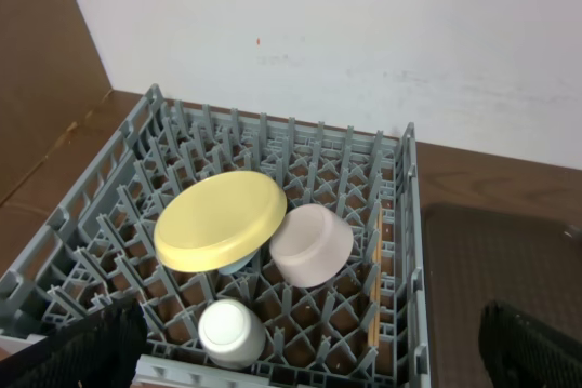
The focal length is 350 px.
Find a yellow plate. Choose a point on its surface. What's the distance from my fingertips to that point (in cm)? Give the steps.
Where the fingertips would meet: pixel (304, 319), depth ≈ 9.5 cm
Yellow plate: pixel (220, 221), depth ≈ 43.8 cm
Forward = object depth − fingertip depth = 43.8 − 9.5 = 34.3 cm
Right of the fingertips ≈ -10.8 cm
Down from the fingertips ≈ -0.2 cm
Total distance = √(forward² + right² + down²) = √(34.3² + (-10.8)² + (-0.2)²) = 36.0 cm
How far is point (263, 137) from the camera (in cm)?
69.5
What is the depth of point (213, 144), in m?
0.691
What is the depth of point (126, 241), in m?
0.546
